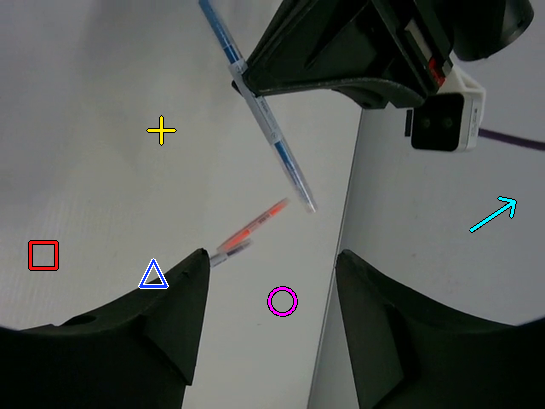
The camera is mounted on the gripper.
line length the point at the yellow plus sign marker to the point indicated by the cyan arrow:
59.5 centimetres.
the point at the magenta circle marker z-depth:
55.8 centimetres.
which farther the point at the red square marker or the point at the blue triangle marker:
The point at the blue triangle marker.
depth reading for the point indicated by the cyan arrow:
58.6 centimetres.
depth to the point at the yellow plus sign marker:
33.8 centimetres.
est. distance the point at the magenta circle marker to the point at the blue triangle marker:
26.0 centimetres.
